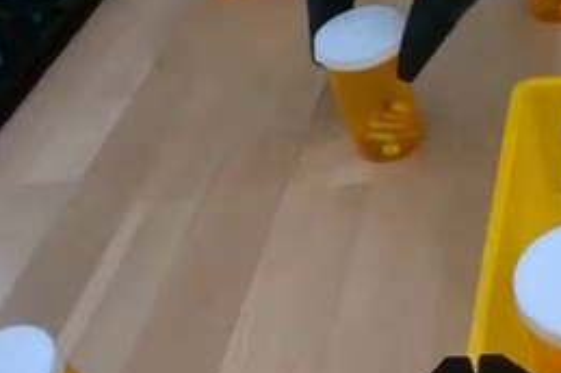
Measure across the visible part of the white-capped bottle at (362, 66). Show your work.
Actual size ≈ 7.3 cm
Opposite edges: (353, 10), (378, 159)
Size in the image = √((378 - 353)² + (159 - 10)²) = 151 px
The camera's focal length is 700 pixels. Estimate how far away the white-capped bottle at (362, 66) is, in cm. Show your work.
Distance = focal length × actual size / size in the image = 700 × 7.3 / 151 = 33.8 cm
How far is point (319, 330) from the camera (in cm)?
29.8
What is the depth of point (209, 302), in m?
0.323
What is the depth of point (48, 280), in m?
0.358
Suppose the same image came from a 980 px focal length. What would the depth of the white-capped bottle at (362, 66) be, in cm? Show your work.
Distance = focal length × actual size / size in the image = 980 × 7.3 / 151 = 47.4 cm
